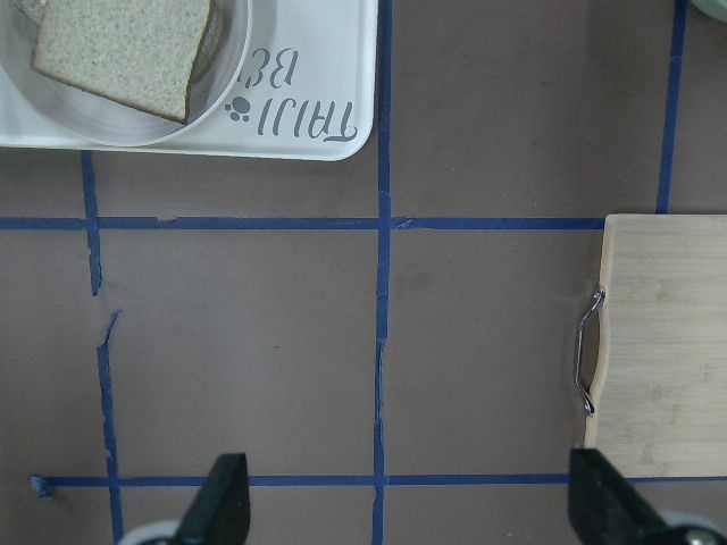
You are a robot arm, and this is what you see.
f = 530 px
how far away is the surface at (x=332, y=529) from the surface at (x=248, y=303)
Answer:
9.1 inches.
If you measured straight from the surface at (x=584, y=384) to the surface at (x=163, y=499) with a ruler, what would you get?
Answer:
15.7 inches.
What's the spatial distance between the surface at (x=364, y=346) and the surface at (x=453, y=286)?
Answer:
3.7 inches.
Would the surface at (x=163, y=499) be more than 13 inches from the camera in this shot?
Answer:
Yep.
